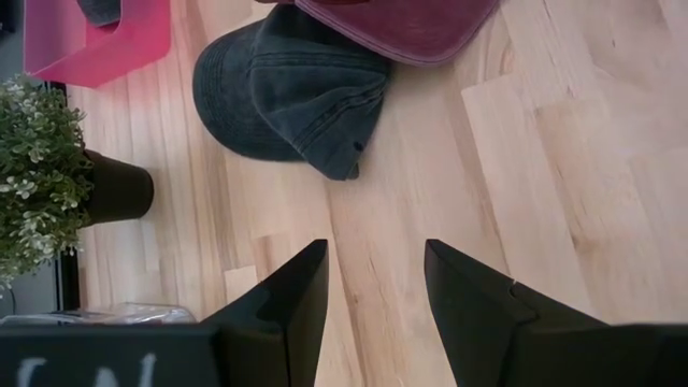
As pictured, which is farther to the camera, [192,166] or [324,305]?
[192,166]

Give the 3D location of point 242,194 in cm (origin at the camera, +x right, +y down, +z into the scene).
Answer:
(-11.1, -0.3, 37.0)

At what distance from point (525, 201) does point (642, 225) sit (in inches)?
2.89

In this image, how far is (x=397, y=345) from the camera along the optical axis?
0.959ft

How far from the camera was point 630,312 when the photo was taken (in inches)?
9.17

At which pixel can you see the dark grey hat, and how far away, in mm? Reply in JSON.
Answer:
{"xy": [290, 97], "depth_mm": 293}

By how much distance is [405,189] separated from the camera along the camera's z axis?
11.83 inches

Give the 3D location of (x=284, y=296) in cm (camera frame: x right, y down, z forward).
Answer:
(-1.2, 2.0, 6.9)

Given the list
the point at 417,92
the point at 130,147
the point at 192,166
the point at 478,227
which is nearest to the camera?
the point at 478,227

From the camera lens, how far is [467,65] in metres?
0.29

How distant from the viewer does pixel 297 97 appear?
0.957 ft

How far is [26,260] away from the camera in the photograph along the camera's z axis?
28.8 cm

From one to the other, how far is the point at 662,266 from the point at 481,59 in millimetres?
196

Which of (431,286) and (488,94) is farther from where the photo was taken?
(488,94)

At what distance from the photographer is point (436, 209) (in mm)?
289

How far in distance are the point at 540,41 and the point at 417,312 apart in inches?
9.31

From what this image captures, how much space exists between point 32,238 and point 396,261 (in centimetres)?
29.7

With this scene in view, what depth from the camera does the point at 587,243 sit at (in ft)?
0.81
